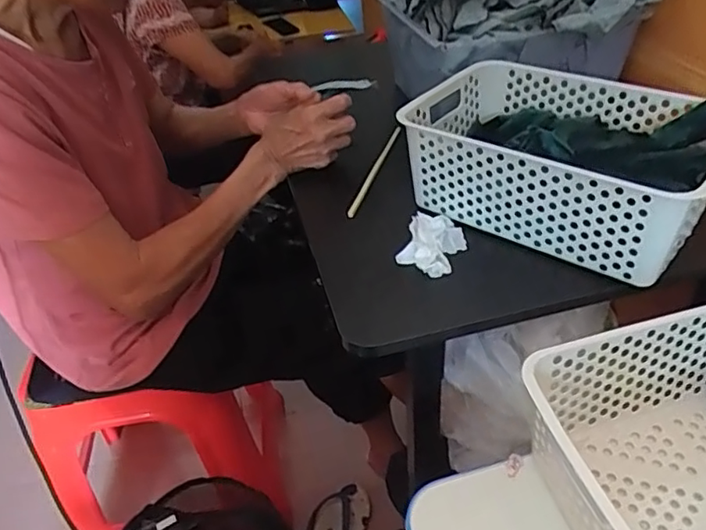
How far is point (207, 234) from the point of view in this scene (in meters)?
0.699

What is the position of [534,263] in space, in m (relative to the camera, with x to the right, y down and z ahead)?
(0.192, -0.001, 0.604)

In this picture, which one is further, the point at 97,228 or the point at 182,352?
the point at 182,352

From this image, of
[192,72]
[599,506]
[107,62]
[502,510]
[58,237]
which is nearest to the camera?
[599,506]

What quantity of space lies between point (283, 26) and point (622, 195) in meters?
2.505

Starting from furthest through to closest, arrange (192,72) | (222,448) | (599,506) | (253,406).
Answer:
(192,72), (253,406), (222,448), (599,506)

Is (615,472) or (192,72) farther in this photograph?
(192,72)

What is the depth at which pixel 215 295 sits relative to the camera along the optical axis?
2.879 ft

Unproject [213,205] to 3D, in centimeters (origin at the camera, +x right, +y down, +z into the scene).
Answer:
(-17.3, -7.3, 72.1)

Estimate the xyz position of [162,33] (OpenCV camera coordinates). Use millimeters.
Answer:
(-574, -700, 1755)

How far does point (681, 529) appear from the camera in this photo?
0.465 m

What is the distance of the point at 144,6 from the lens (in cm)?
173.3

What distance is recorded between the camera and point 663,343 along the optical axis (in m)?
0.519

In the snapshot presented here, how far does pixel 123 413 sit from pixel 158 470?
580mm

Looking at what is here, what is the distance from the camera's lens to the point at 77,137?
2.397 ft

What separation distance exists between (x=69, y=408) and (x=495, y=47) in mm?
820

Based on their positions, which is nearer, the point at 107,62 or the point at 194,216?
the point at 194,216

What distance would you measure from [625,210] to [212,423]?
2.425 ft

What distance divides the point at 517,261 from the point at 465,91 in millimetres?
270

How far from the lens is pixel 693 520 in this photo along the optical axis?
470 millimetres

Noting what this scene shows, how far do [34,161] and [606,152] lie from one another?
0.600 meters

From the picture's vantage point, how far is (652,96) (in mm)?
661

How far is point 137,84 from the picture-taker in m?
0.874
